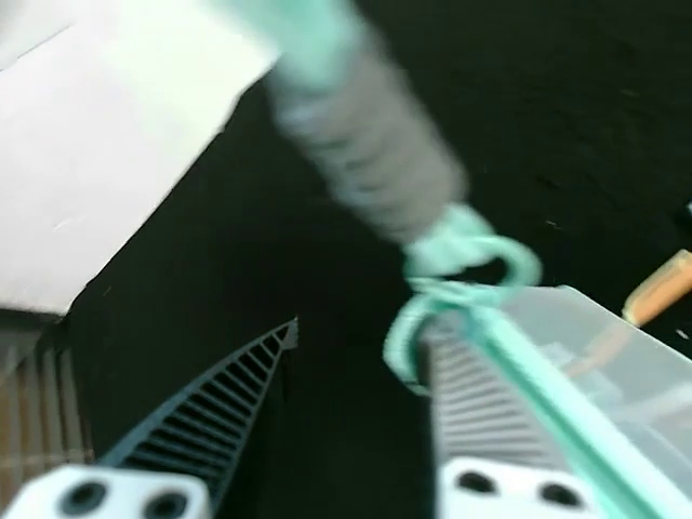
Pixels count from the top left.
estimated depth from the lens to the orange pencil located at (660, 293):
26 cm
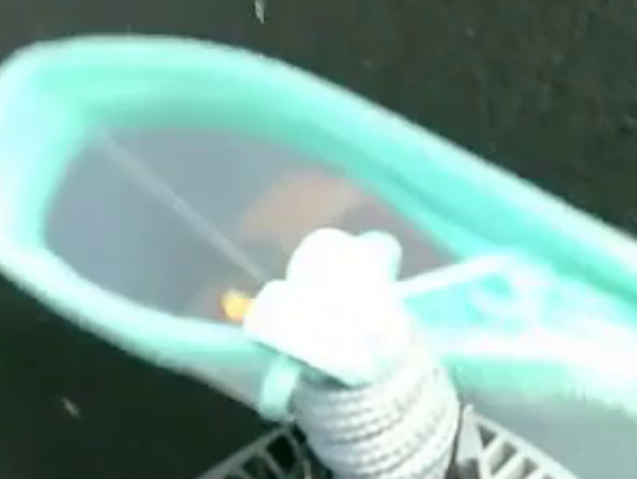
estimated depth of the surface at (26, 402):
39 cm
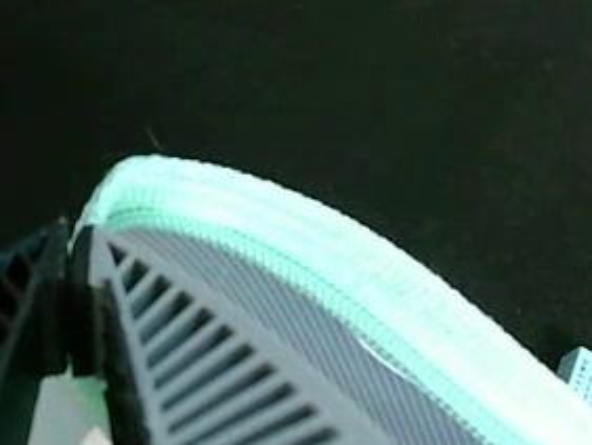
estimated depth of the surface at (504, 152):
38 cm
